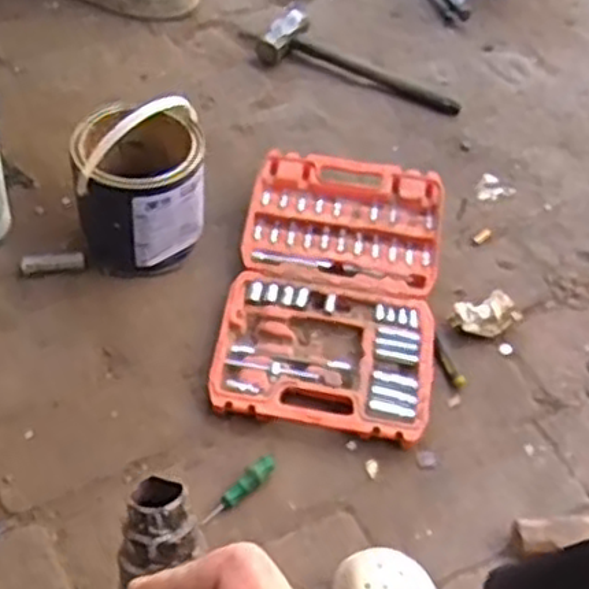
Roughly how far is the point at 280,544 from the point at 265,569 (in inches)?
25.88

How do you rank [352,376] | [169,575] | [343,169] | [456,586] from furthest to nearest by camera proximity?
[343,169] > [352,376] > [456,586] > [169,575]

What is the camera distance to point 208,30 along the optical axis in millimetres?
1425

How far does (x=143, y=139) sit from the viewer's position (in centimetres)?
113.9

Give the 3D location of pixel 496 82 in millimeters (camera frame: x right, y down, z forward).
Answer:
(328, -343, 1415)

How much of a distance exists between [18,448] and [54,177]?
40.4cm

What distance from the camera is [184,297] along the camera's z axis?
1.099 meters

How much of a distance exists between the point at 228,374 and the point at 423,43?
743mm

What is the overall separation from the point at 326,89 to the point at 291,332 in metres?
0.485

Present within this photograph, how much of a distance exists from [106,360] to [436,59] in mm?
769

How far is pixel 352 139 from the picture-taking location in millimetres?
1304

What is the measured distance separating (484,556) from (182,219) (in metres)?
0.503

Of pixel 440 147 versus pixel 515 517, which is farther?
pixel 440 147

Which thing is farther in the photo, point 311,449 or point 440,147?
point 440,147

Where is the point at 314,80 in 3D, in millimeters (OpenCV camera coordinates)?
(31, -339, 1378)

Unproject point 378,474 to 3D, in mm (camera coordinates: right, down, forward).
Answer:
(92, 196, 969)

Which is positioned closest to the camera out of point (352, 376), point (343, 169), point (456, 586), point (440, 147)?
point (456, 586)

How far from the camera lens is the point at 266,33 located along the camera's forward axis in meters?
1.384

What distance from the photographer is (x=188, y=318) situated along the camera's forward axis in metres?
1.077

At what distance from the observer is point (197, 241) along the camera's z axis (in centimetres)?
114.5

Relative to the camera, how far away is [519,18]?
153.0 cm

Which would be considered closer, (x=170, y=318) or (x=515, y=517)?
(x=515, y=517)

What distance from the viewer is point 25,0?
140.5 centimetres
